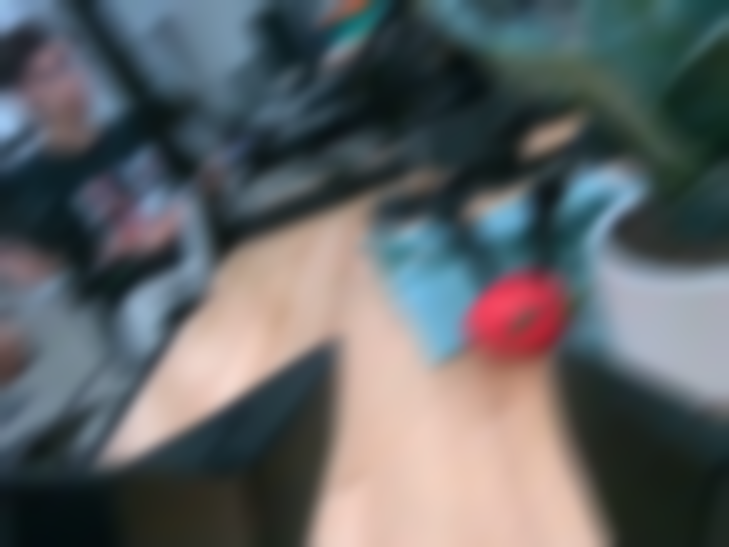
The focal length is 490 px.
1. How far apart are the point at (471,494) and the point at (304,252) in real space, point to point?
42.9 cm.
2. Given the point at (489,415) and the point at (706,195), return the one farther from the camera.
The point at (489,415).
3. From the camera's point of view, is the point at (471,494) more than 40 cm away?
No.
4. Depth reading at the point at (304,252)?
63.1 cm.
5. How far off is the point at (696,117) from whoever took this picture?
17.8 cm.
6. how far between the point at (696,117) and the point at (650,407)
15.8 cm.
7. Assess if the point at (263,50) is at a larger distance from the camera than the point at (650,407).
Yes.
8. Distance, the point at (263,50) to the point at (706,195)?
460.5 cm.
